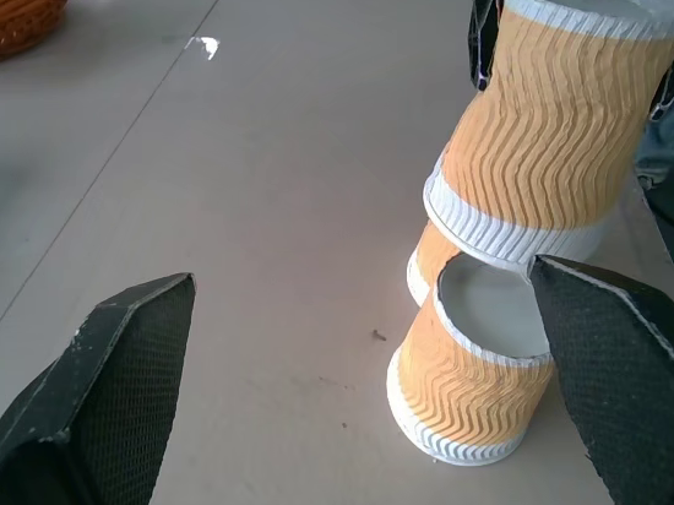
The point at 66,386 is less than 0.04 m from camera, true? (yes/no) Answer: no
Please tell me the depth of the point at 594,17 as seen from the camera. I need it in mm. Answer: Roughly 125 mm from the viewpoint.
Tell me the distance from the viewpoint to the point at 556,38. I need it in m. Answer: I'd estimate 0.129 m.
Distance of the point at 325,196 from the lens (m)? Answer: 0.333 m from the camera.
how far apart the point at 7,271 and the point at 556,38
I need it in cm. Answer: Best guess: 30.8 cm.
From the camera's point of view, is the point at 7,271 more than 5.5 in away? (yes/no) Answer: yes
